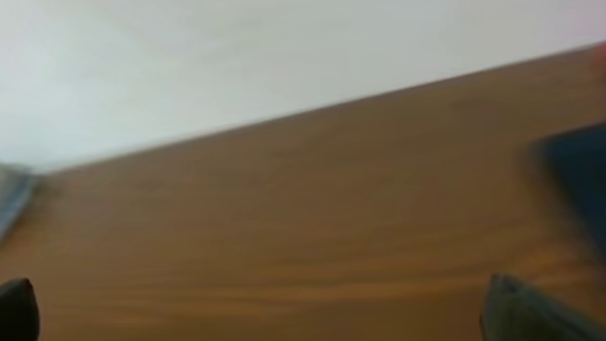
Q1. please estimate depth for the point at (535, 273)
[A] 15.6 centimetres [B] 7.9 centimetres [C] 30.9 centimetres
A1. C

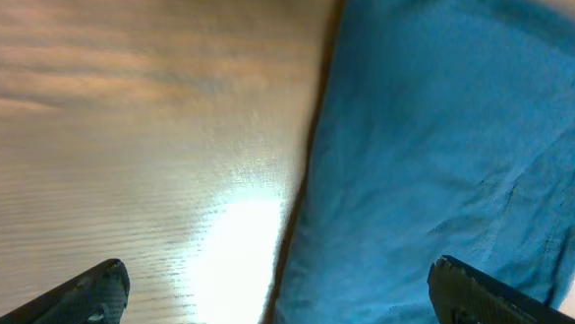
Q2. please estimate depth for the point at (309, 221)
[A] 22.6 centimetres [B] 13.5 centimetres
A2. A

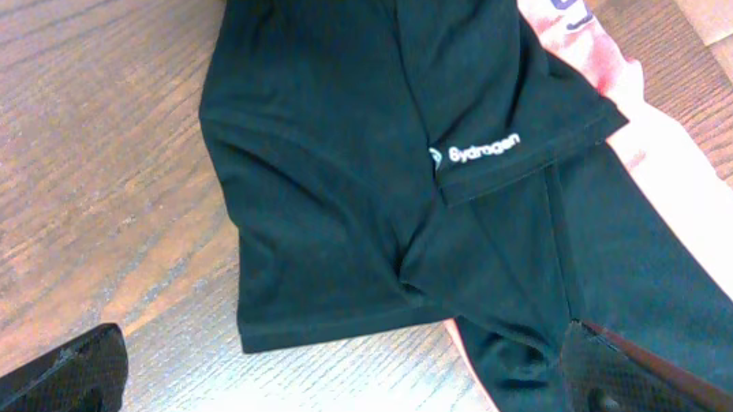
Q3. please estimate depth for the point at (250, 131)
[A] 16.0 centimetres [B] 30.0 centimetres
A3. B

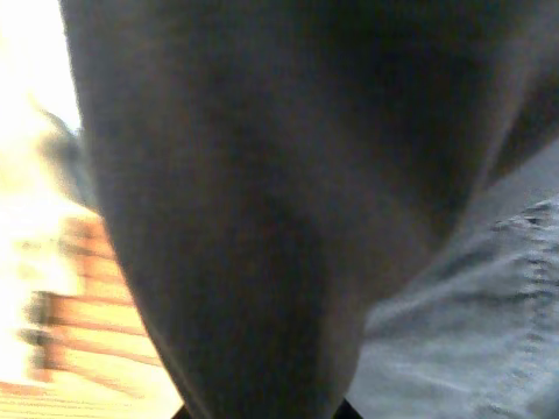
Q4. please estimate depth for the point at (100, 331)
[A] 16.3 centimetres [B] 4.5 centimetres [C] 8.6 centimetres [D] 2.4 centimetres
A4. A

